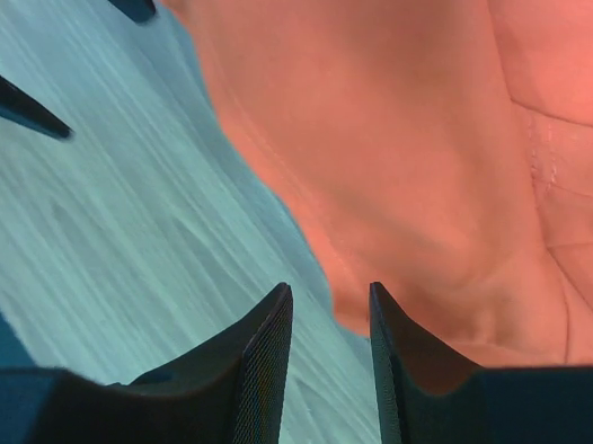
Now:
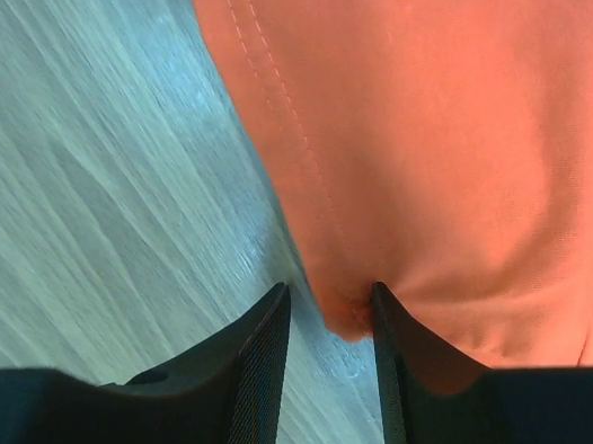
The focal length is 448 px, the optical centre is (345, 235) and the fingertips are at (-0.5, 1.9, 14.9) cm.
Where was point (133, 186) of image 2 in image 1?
[218, 239]
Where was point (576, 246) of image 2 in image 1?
[511, 228]
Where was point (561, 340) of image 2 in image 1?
[540, 318]
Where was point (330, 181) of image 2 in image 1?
[323, 204]
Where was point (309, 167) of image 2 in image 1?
[307, 196]
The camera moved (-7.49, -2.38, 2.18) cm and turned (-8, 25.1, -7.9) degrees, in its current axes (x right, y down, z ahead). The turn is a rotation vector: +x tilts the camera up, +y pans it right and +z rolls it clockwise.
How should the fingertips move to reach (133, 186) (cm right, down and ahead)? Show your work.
In image 1: (218, 239)
Lens distortion: small
Corrected for the turn = (218, 239) rotated by (8, -25.1, 7.9) degrees = (-41, 128)
Parallax in x = -41 - 133 = -174 px
Pixels from centre = -41 - 345 = -386 px
Depth = (focal length * move right - pixels from centre * move ahead) / parallax = (448 * (-7.49) - (-386) * 2.18) / (-174) = (-3355.52 - (-841.48)) / (-174) = -2514.04 / (-174) = 14.4 cm
Right of the camera = (x - centre x) * depth / focal length = (133 - 345) * 14.4 / 448 = -6.8 cm
Down from the camera = (y - centre y) * depth / focal length = (186 - 235) * 14.4 / 448 = -1.6 cm
From the fingertips = (right, down, depth) - fingertips = (-6.8, -1.6, 14.4) - (-0.5, 1.9, 14.9) = (-6.3, -3.5, -0.5) cm
Is that point where the fingertips would close? no
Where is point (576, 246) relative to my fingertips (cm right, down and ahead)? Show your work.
In image 1: (511, 228)
Lens distortion: small
Corrected for the turn = (511, 228) rotated by (8, -25.1, 7.9) degrees = (312, 175)
Parallax in x = 312 - 576 = -264 px
Pixels from centre = 312 - 345 = -33 px
Depth = (focal length * move right - pixels from centre * move ahead) / parallax = (448 * (-7.49) - (-33) * 2.18) / (-264) = (-3355.52 - (-71.94)) / (-264) = -3283.58 / (-264) = 12.4 cm
Right of the camera = (x - centre x) * depth / focal length = (576 - 345) * 12.4 / 448 = 6.4 cm
Down from the camera = (y - centre y) * depth / focal length = (246 - 235) * 12.4 / 448 = 0.3 cm
From the fingertips = (right, down, depth) - fingertips = (6.4, 0.3, 12.4) - (-0.5, 1.9, 14.9) = (6.9, -1.6, -2.5) cm
Is that point where the fingertips would close? no
